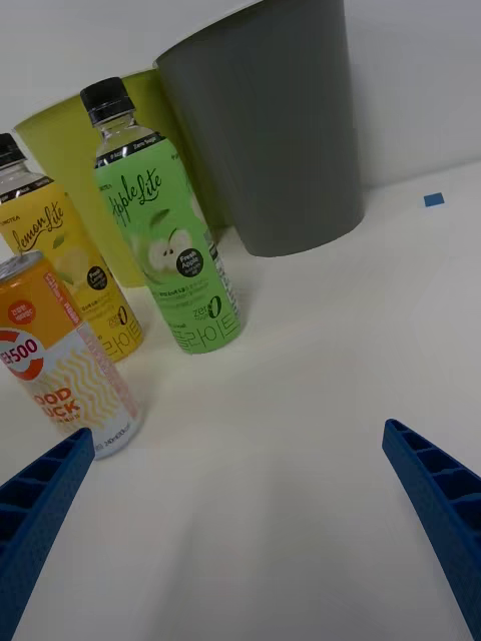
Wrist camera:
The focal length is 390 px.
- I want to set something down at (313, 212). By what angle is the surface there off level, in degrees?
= 89
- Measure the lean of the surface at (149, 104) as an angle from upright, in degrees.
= 7
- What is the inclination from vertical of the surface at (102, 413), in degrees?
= 3
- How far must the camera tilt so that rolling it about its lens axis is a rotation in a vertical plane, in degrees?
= 28
